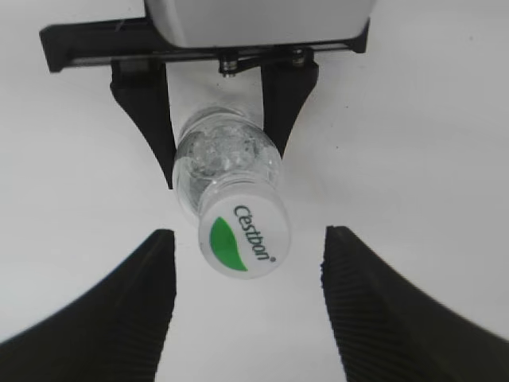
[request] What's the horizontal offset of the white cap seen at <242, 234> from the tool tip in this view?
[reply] left: 3 mm
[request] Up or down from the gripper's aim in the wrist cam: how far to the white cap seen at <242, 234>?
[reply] up: 3 mm
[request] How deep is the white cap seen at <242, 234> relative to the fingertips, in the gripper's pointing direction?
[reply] 9 mm
